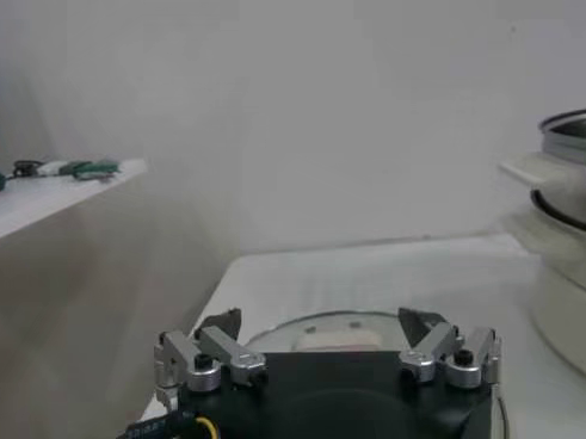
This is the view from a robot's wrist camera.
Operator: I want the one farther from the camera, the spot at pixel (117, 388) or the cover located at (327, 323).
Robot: In this photo, of the spot at pixel (117, 388) and the cover located at (327, 323), the more distant one is the spot at pixel (117, 388).
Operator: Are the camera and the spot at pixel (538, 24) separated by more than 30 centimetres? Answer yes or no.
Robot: Yes.
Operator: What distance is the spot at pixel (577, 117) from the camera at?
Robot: Seen from the camera, the spot at pixel (577, 117) lies at a depth of 42.5 centimetres.
